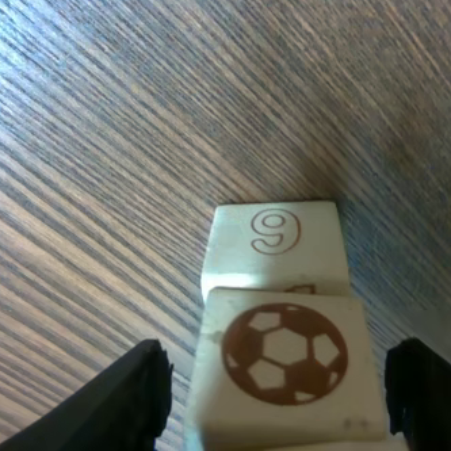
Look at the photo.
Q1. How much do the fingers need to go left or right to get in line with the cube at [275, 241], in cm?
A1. 0.1 left

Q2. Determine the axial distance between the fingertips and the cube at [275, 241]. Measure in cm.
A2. 1.4

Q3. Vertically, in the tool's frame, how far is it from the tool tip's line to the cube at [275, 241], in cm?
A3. 2.3 up

